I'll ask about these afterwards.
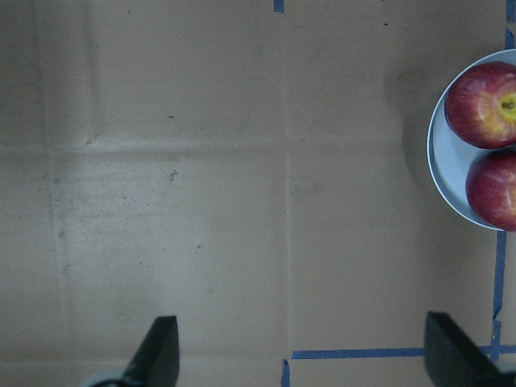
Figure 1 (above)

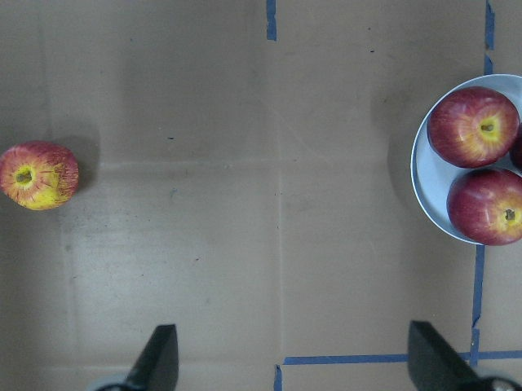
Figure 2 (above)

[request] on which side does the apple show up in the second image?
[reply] left
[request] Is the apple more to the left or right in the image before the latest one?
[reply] right
